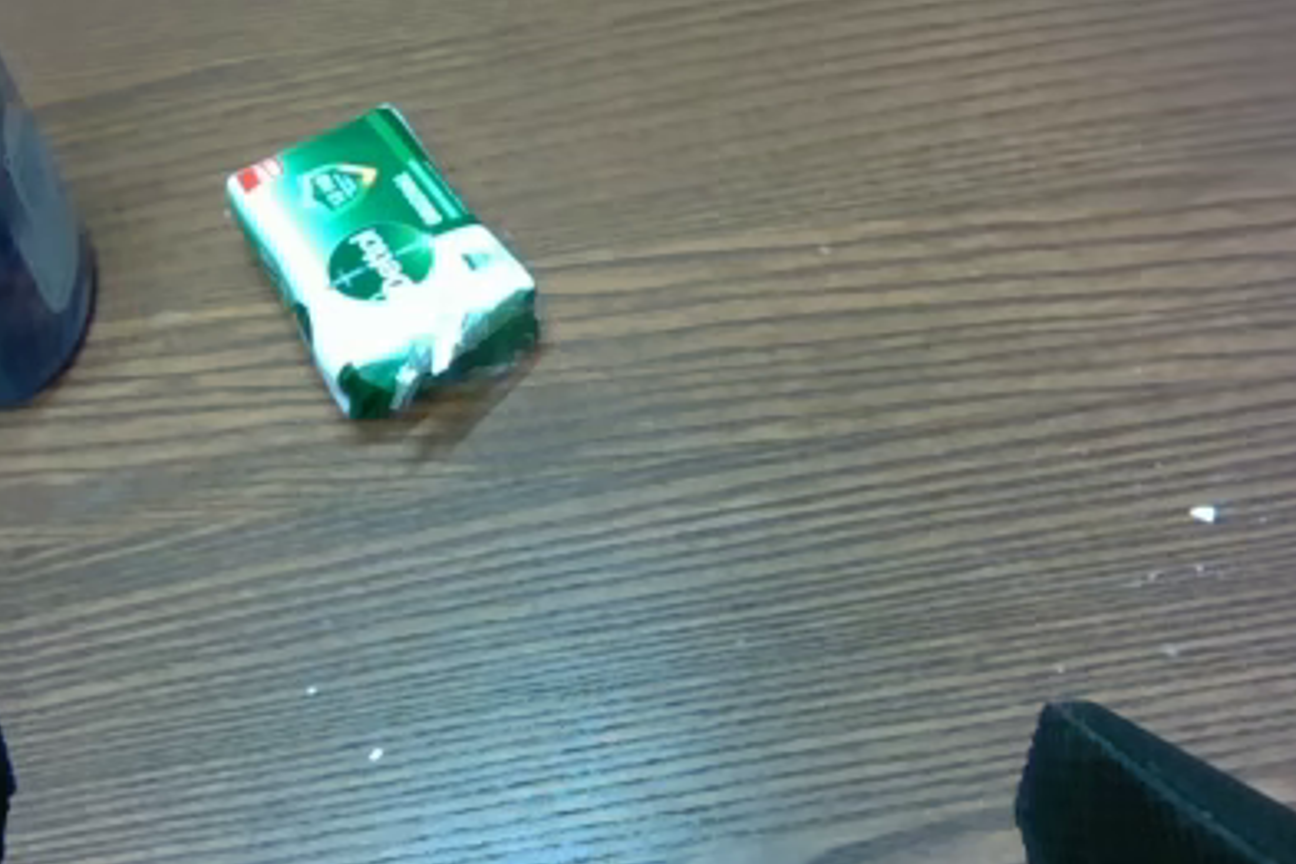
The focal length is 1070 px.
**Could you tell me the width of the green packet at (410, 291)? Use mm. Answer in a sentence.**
In reality, the green packet at (410, 291) is 52 mm wide.

